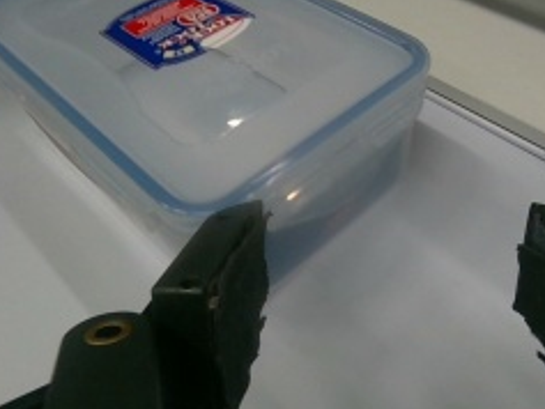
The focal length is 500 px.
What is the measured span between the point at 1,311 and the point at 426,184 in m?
0.196

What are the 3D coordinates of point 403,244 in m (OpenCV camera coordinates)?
(0.058, 0.018, 0.216)

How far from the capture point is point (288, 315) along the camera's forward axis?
0.202 m

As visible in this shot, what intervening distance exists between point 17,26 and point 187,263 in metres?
0.203

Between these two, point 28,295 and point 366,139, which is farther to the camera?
point 28,295

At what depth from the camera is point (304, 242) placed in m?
0.212

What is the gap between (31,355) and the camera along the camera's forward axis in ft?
0.691

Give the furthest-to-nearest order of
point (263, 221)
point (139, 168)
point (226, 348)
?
point (139, 168) → point (263, 221) → point (226, 348)

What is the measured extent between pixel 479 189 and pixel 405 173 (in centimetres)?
3.6

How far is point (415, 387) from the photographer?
6.91 inches

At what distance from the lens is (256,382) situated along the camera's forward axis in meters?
0.187

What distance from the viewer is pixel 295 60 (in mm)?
195

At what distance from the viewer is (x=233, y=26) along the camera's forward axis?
21.2 centimetres

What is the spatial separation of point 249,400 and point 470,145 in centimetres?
16.4

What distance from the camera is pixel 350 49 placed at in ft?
0.648

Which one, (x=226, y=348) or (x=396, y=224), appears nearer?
(x=226, y=348)

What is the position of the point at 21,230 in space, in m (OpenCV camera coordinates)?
(-0.117, 0.013, 0.255)

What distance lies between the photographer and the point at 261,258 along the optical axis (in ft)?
0.303

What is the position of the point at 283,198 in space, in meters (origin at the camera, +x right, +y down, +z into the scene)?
(0.004, -0.002, 0.162)

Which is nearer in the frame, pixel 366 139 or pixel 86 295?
pixel 366 139

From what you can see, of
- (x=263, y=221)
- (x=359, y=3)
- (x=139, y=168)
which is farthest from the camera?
(x=359, y=3)

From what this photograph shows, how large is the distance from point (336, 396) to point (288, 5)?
16.3 centimetres

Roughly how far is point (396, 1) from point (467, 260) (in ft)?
0.639
